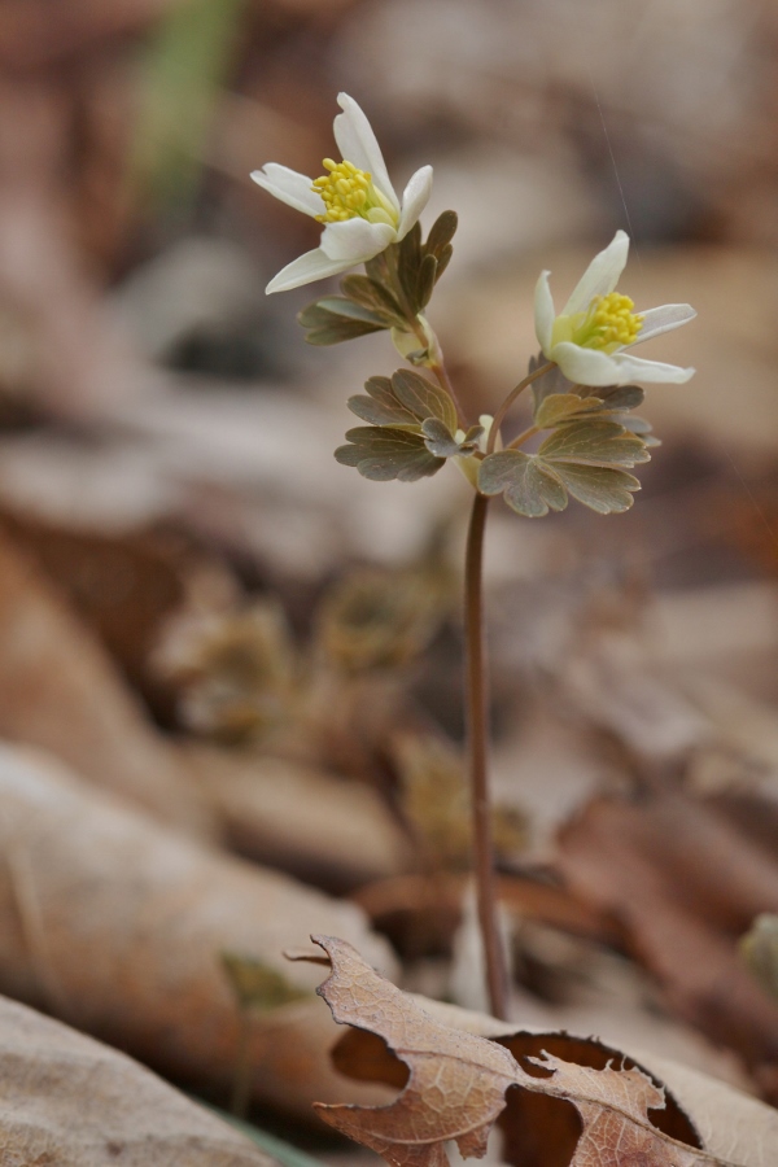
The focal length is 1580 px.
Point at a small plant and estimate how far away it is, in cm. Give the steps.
Location: (433, 405)
Endpoints: (342, 94), (505, 1014)
Span in the image = sqrt((505 - 342)^2 + (1014 - 94)^2) = 934 px
Physical span ≈ 9.6 cm
Depth = focal length * physical span / span in the image = 1580 * 9.6 / 934 = 16.2 cm
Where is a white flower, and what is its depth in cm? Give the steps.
Location: (345, 202)
Endpoints: (285, 291), (379, 145)
Span in the image = sqrt((379 - 285)^2 + (291 - 145)^2) = 174 px
Physical span ≈ 1.8 cm
Depth = focal length * physical span / span in the image = 1580 * 1.8 / 174 = 16.3 cm
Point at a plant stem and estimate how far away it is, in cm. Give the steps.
Location: (480, 761)
Endpoints: (476, 493), (495, 1014)
Span in the image = sqrt((495 - 476)^2 + (1014 - 493)^2) = 521 px
Physical span ≈ 6.0 cm
Depth = focal length * physical span / span in the image = 1580 * 6.0 / 521 = 18.2 cm
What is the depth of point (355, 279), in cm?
16.5
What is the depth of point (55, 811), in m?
0.218
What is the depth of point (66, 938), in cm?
20.6
